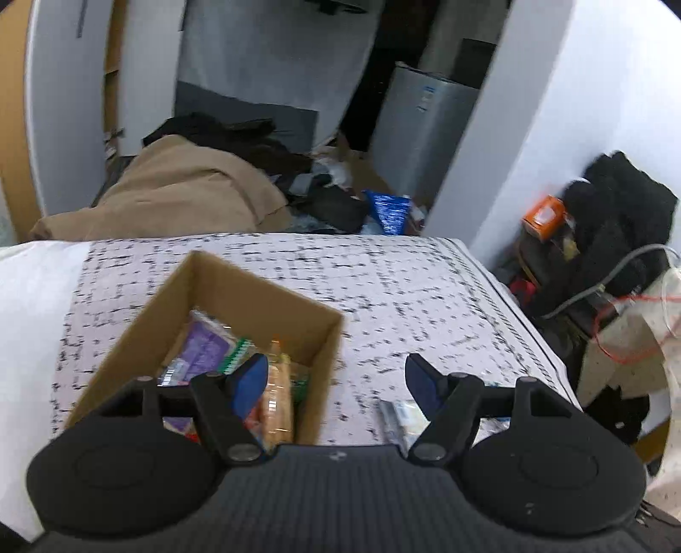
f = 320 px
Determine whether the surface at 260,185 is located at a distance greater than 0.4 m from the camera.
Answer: Yep.
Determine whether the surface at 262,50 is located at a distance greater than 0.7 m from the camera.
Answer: Yep.
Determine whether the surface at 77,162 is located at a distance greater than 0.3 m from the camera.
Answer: Yep.
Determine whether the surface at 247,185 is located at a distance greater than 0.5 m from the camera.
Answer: Yep.
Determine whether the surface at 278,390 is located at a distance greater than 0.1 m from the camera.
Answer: Yep.
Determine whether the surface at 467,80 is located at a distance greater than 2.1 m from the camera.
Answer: Nope.
